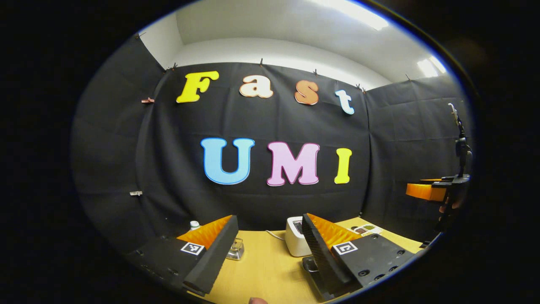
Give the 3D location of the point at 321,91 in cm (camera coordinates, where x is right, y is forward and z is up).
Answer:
(39.7, 96.0, 58.6)

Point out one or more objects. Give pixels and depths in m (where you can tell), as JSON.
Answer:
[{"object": "wooden table", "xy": [261, 270]}, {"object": "small glass jar", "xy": [236, 249]}, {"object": "white appliance", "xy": [295, 242], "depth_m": 0.442}]

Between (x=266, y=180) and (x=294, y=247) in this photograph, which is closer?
(x=294, y=247)

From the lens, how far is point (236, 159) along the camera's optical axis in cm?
81.7

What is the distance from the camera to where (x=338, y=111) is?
96.9 centimetres

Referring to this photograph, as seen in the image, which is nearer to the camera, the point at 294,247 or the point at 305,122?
the point at 294,247

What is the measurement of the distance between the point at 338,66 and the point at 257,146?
1.390 meters

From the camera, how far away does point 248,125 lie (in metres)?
0.845

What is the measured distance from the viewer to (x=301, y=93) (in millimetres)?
933

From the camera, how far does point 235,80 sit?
2.748 feet

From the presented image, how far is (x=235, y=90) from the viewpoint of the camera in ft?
2.750

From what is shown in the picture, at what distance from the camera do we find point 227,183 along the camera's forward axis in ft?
2.594

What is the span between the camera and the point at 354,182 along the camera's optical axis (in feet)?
3.122

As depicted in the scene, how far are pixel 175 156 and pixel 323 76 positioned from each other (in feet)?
4.526

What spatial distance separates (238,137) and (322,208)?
82.4 centimetres

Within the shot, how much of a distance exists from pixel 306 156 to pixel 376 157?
2.233 feet

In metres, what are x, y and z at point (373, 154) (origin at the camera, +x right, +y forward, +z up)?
(0.889, 0.959, 0.001)

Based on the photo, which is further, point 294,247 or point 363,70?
point 363,70
